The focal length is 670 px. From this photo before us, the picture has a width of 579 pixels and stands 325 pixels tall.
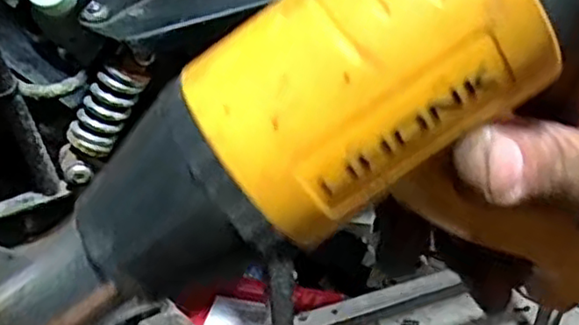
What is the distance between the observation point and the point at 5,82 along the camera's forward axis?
1.540 ft

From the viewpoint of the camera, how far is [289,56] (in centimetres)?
16.0

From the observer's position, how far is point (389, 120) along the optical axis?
15.9cm

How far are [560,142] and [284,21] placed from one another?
0.08 metres

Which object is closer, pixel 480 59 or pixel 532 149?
pixel 480 59

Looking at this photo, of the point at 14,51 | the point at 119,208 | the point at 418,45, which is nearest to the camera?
the point at 418,45

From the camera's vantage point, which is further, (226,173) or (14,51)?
(14,51)

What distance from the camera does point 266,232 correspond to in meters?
0.17

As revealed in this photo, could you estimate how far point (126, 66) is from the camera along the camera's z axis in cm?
50.8

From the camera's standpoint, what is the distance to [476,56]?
0.506 ft

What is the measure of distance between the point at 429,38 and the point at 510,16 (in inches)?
0.75

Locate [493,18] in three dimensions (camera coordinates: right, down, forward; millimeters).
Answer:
(46, -33, 152)

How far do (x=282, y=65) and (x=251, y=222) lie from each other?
0.04 metres

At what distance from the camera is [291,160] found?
161mm

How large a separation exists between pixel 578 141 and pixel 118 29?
1.195 feet

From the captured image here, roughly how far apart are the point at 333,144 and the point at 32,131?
1.279 feet

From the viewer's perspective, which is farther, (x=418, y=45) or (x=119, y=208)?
(x=119, y=208)

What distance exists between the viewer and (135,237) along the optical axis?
0.17 meters

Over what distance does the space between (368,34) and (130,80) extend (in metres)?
0.37

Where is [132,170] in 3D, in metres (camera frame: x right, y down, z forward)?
(-0.040, 0.002, 0.174)

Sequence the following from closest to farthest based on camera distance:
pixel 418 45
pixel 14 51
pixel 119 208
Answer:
pixel 418 45 < pixel 119 208 < pixel 14 51

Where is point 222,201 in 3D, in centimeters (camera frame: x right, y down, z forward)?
(-1.6, 0.9, 16.2)

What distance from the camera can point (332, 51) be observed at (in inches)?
6.16
